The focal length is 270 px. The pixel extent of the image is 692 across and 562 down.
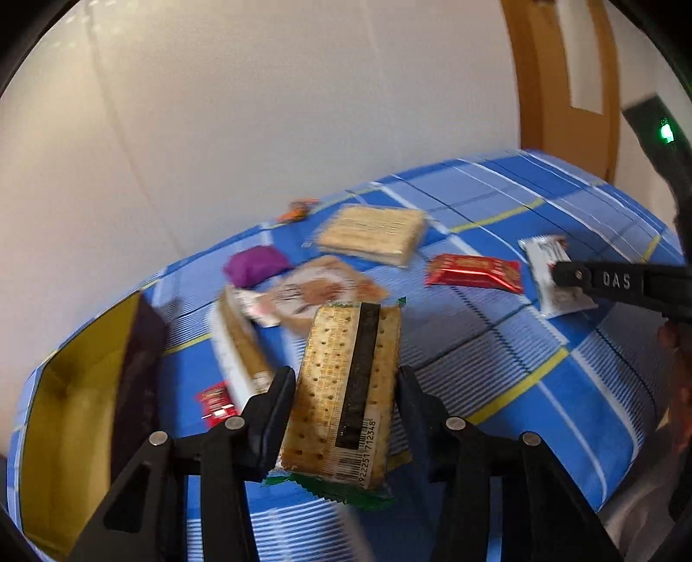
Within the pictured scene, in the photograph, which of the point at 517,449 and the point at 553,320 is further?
the point at 553,320

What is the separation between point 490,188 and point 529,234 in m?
0.11

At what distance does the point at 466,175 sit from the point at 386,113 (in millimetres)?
161

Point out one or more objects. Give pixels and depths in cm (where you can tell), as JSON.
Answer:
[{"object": "blue checked tablecloth", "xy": [498, 345], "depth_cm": 14.9}, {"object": "gold-lined tray", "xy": [73, 411]}, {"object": "small red sweet", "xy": [214, 400], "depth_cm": 15.4}, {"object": "cracker pack", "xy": [346, 388], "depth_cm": 10.9}]

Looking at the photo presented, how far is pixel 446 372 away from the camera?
147 millimetres

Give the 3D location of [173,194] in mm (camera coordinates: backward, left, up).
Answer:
(-310, 252, 157)

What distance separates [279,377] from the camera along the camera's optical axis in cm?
10.1

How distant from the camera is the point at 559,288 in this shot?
0.15m

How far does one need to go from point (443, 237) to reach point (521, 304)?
10.5cm

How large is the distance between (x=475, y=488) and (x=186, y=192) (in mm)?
430

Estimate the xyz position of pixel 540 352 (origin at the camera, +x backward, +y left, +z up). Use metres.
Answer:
(-0.135, -0.127, -0.034)

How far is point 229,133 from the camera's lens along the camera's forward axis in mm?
290

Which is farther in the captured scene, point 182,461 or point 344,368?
point 344,368

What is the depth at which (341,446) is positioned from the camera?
0.308 feet

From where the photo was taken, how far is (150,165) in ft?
0.88

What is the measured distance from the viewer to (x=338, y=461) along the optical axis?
90 mm

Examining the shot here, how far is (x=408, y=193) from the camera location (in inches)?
12.49

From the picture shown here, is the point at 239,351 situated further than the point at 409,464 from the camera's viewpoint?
Yes
